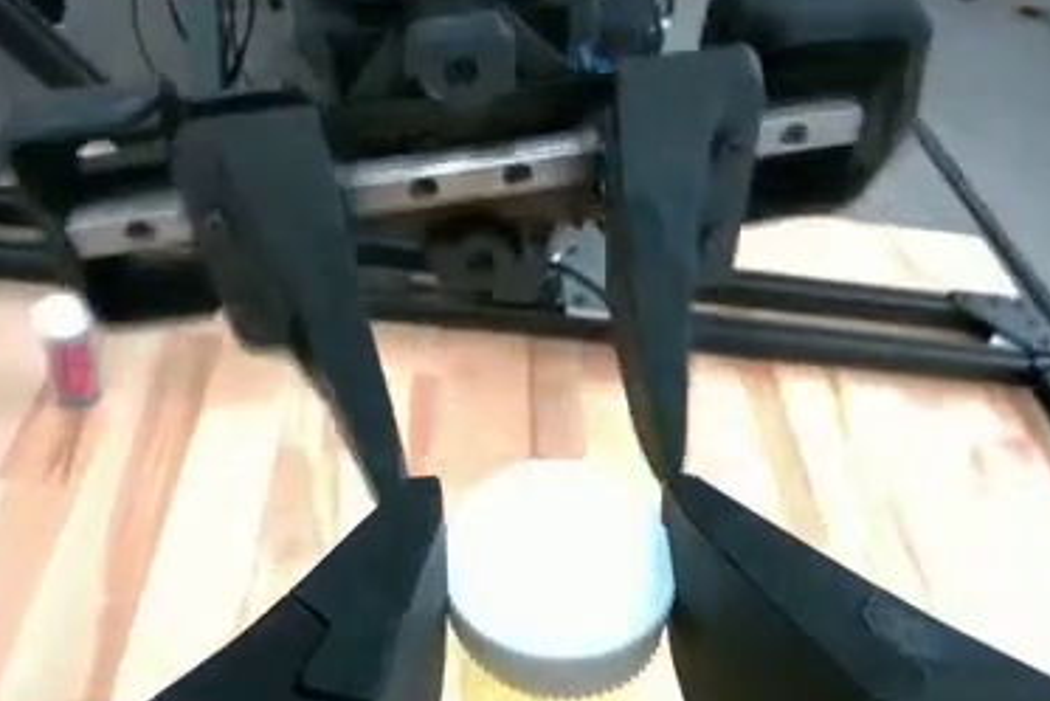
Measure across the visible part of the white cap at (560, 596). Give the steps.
True span: about 2.6 cm
Edge pixels: (560, 460), (560, 693)
Apparent span = 693 - 460 = 233 px
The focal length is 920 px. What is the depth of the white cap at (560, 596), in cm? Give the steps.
Distance = focal length * true span / apparent span = 920 * 2.6 / 233 = 10.3 cm
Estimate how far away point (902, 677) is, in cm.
6.2
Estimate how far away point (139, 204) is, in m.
0.19
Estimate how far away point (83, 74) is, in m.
0.48
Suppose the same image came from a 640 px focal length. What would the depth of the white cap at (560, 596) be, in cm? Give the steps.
Distance = focal length * true span / apparent span = 640 * 2.6 / 233 = 7.1 cm
